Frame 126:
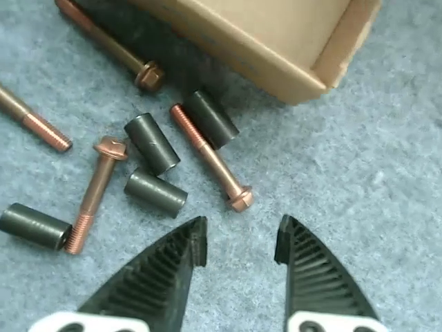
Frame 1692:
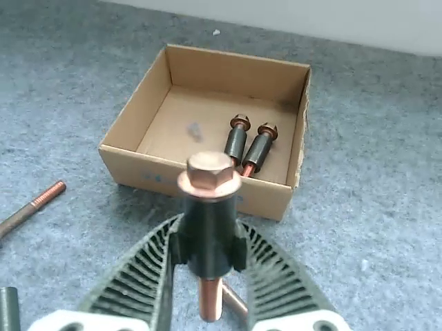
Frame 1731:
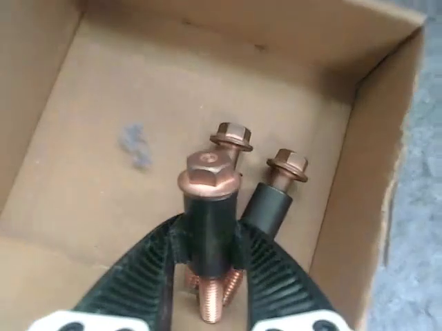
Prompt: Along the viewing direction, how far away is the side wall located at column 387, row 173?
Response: 4.5 inches

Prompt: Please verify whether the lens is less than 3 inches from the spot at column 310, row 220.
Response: Nope

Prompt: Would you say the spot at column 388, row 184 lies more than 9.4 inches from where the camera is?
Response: Nope

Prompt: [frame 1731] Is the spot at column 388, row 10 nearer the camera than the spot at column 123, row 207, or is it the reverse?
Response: The spot at column 388, row 10

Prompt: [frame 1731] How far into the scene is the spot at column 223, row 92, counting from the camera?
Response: 6.3 inches

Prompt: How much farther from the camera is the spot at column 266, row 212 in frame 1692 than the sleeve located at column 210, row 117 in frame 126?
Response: 3.0 inches

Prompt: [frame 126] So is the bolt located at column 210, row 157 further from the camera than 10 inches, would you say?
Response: Nope

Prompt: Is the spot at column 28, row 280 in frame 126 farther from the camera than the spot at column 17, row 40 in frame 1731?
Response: Yep

